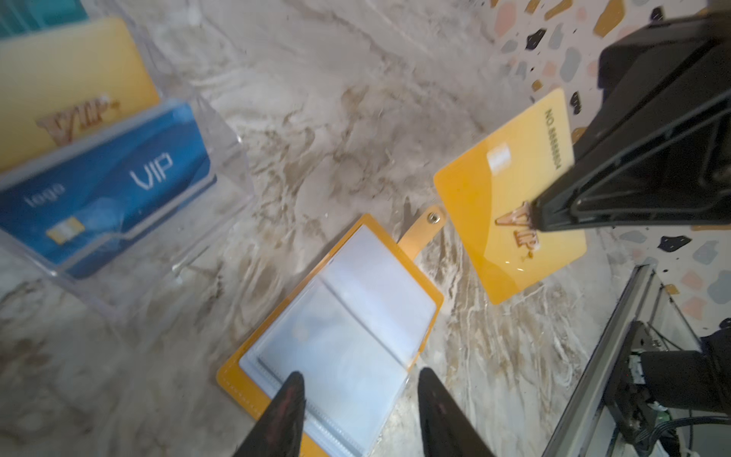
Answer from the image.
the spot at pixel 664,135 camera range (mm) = 94
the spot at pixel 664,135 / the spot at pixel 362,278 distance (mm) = 167
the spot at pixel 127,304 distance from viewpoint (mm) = 139
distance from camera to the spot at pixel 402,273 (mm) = 222
